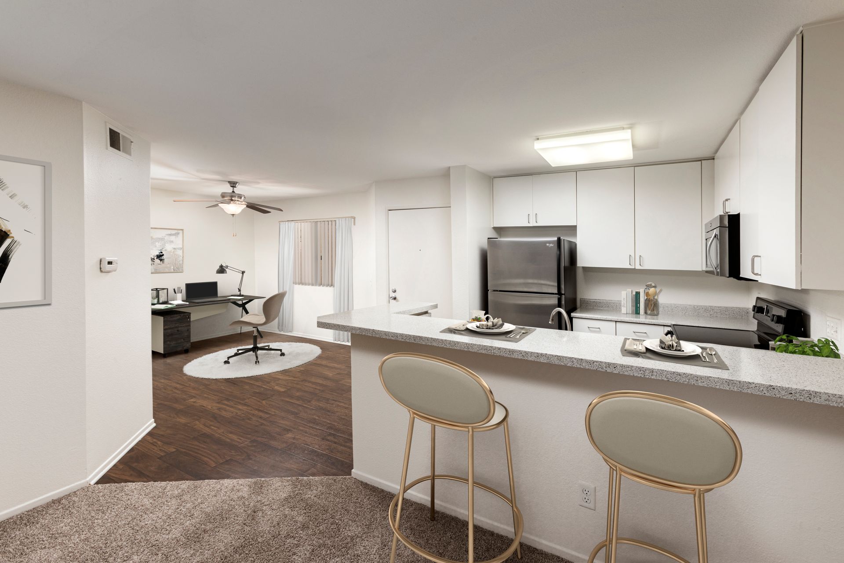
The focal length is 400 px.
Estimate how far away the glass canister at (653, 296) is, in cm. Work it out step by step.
Edges: (652, 282), (649, 315)
Real size ≈ 32.5 cm
Size in pixels = √((652 − 649)² + (315 − 282)²) = 33 px
Distance = focal length × real size / size in pixels = 400 × 32.5 / 33 = 393.9 cm
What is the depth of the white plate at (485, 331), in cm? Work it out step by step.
Edges: (466, 327), (515, 328)
Real size ≈ 25.0 cm
Size in pixels = √((515 − 466)² + (328 − 327)²) = 49 px
Distance = focal length × real size / size in pixels = 400 × 25.0 / 49 = 204.1 cm
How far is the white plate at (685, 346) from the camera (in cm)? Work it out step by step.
Edges: (643, 344), (701, 350)
Real size ≈ 23.2 cm
Size in pixels = √((701 − 643)² + (350 − 344)²) = 58 px
Distance = focal length × real size / size in pixels = 400 × 23.2 / 58 = 160.0 cm
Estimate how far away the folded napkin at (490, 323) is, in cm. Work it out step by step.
Edges: (476, 324), (503, 324)
Real size ≈ 14.0 cm
Size in pixels = 503 − 476 = 27 px
Distance = focal length × real size / size in pixels = 400 × 14.0 / 27 = 207.4 cm
